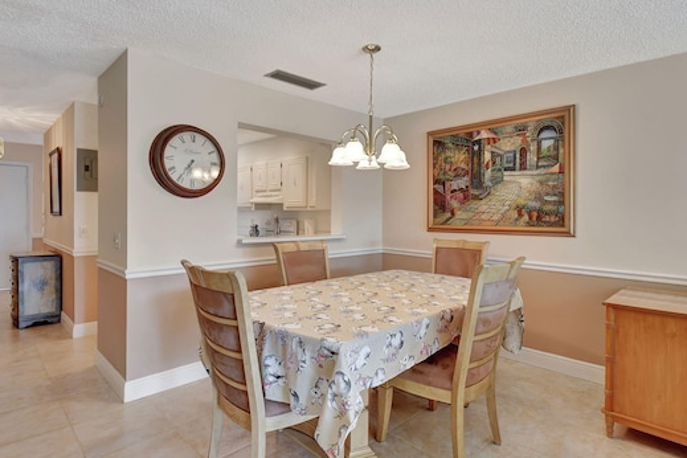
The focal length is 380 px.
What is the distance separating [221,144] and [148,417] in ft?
6.36

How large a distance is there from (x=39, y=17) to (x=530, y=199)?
357cm

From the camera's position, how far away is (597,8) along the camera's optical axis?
2.01 meters

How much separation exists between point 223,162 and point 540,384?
9.63ft

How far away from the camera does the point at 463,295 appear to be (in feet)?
7.46

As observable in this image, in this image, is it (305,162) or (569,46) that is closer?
(569,46)

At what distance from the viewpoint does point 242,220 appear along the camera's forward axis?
226 inches

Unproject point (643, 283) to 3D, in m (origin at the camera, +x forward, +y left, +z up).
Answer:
(2.69, -2.11, -0.38)

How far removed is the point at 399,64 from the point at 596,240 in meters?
1.99

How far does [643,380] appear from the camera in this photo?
6.84ft

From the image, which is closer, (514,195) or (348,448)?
(348,448)

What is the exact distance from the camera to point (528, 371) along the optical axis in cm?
312

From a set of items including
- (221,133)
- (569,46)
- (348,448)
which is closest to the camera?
(348,448)

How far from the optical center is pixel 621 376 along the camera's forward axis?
2150 mm

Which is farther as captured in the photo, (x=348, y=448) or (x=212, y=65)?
(x=212, y=65)

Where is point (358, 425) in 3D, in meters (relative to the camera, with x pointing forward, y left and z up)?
(1.84, -0.07, -0.94)

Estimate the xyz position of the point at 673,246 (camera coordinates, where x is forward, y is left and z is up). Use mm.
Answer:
(2583, -2217, -118)

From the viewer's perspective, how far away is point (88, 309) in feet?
12.8

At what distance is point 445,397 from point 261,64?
2.47m

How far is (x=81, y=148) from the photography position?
3722 mm

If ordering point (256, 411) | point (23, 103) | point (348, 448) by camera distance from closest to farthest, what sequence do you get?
point (256, 411) → point (348, 448) → point (23, 103)

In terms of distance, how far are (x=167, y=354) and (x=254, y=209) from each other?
10.8ft

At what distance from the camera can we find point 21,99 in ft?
11.9
